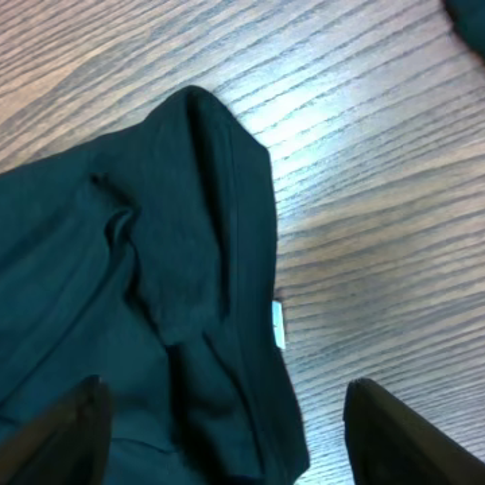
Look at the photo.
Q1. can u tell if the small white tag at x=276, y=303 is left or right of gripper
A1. Right.

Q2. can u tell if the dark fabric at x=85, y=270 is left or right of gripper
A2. Left.

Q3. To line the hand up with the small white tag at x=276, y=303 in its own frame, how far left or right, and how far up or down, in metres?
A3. 0.026 m right, then 0.057 m down.

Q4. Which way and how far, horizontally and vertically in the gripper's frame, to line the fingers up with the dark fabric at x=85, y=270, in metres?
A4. 0.078 m left, then 0.044 m down.

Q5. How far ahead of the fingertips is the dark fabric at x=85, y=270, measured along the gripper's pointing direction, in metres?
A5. 0.140 m.

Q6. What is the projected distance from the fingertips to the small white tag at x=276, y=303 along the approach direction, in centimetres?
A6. 12.8 cm.

